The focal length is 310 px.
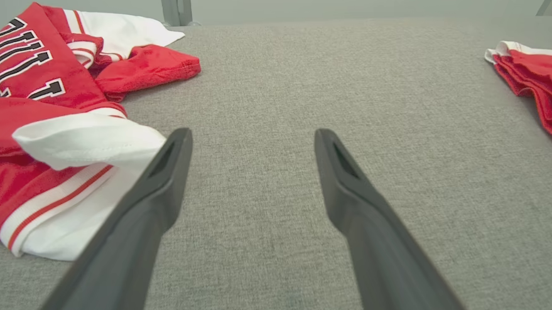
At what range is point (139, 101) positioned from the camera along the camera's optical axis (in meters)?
0.24

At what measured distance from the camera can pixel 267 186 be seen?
195mm

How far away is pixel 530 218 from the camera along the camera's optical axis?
0.20m

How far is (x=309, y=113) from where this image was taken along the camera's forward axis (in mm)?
240

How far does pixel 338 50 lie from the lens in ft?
1.06

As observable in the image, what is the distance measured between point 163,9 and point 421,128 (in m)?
0.58

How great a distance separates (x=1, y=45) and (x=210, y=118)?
0.18 meters

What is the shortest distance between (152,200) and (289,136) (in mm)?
158

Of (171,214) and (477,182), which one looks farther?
(477,182)

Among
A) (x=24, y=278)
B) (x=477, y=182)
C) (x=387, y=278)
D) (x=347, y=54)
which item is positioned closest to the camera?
(x=387, y=278)

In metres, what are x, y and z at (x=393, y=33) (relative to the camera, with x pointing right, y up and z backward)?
(0.142, 0.148, -0.374)

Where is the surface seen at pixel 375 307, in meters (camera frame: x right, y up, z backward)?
(0.020, -0.031, -0.068)

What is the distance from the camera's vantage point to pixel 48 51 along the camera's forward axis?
0.21m

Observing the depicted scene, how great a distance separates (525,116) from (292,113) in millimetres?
190

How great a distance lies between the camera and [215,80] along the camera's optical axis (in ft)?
0.87

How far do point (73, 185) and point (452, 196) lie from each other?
23.1 centimetres

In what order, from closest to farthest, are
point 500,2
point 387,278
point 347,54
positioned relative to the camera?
point 387,278 → point 347,54 → point 500,2

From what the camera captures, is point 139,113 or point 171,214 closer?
point 171,214

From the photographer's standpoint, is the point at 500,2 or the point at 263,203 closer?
the point at 263,203

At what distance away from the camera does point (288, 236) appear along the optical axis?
177mm

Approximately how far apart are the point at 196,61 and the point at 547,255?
272mm

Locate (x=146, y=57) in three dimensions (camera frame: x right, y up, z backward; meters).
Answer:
(-0.117, 0.088, -0.260)

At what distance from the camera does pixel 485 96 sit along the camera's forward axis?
10.86 inches
